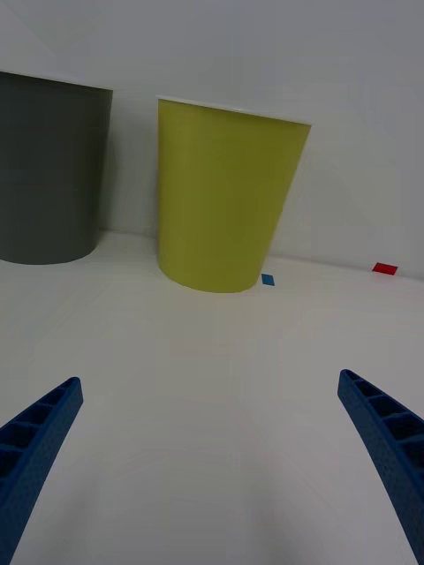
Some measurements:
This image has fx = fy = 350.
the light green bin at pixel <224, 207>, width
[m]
Best guess: 0.166 m.
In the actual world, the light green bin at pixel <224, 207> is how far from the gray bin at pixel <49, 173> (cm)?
~21.7 cm
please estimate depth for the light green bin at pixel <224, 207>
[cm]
Depth: 41.6 cm.
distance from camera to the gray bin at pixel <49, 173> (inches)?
Its depth is about 16.4 in.
